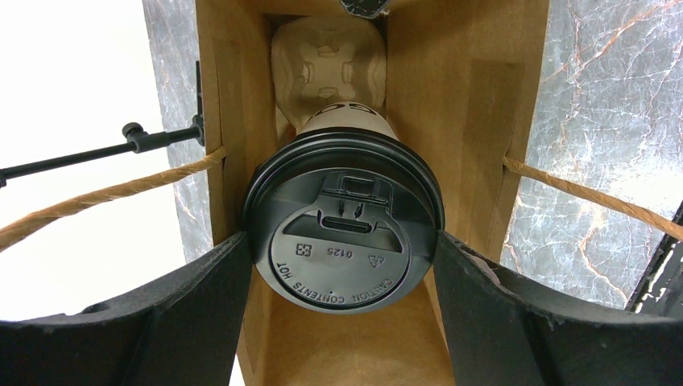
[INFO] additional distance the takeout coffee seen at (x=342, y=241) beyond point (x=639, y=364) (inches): 4
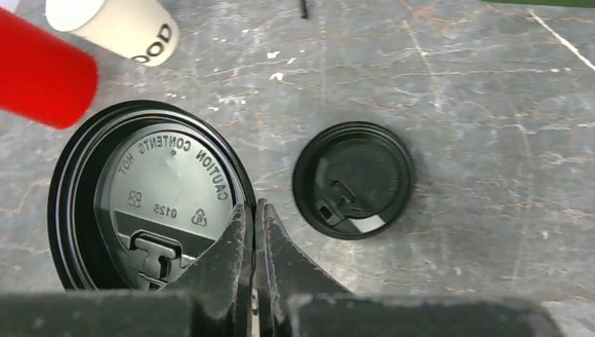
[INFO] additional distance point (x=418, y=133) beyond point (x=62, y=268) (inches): 7
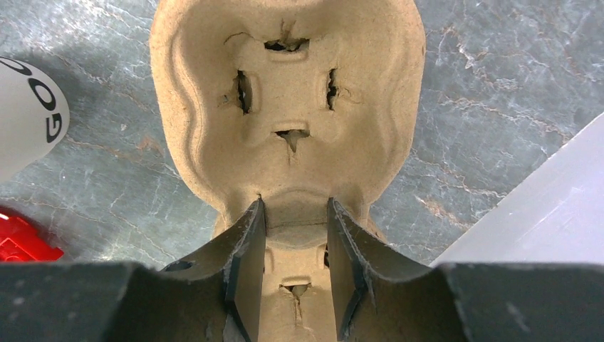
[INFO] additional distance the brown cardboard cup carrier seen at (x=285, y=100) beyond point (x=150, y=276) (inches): 5
